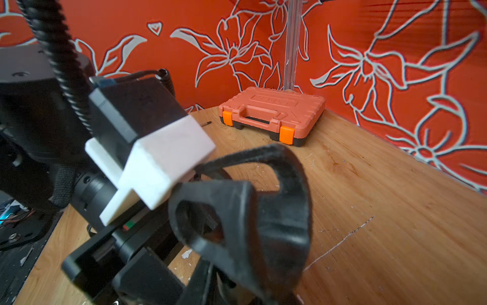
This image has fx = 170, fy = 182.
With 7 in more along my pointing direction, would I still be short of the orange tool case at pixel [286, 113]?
Yep.
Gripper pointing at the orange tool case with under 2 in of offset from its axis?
Nope.
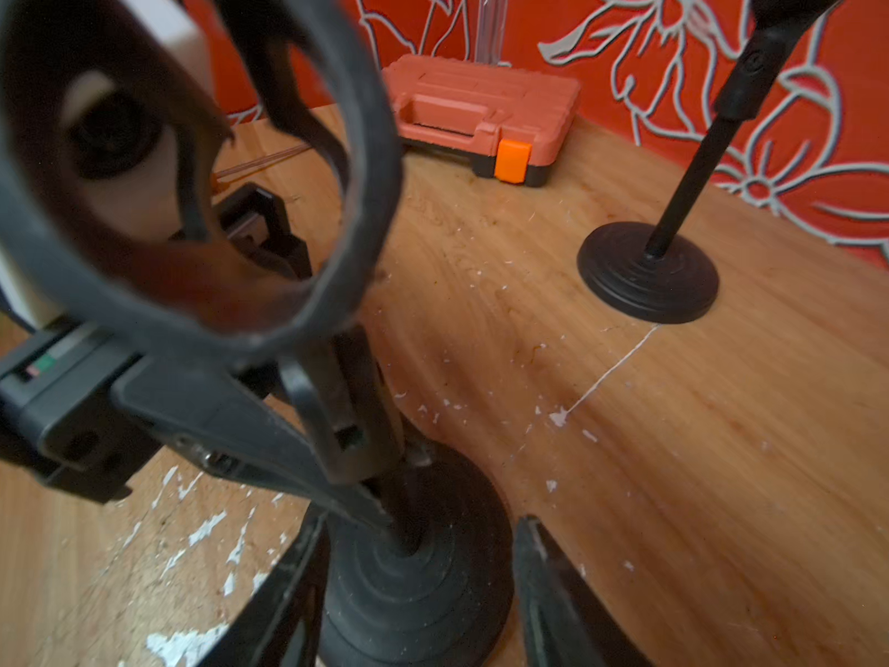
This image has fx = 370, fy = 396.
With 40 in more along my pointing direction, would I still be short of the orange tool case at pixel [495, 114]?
Nope.
